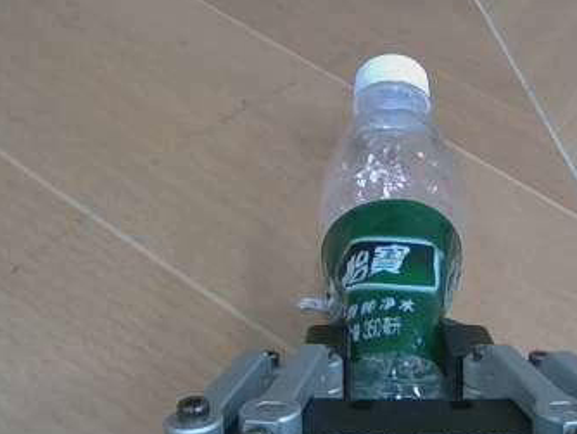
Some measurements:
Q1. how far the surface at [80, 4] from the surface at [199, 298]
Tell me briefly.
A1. Roughly 18.8 cm in a straight line.

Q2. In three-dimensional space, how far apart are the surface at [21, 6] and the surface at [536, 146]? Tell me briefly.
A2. Approximately 27.5 cm.

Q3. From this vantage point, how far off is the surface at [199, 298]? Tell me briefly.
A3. The camera is 26.5 cm from the surface at [199, 298].

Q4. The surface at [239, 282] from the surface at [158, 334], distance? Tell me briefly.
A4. 3.7 cm or so.

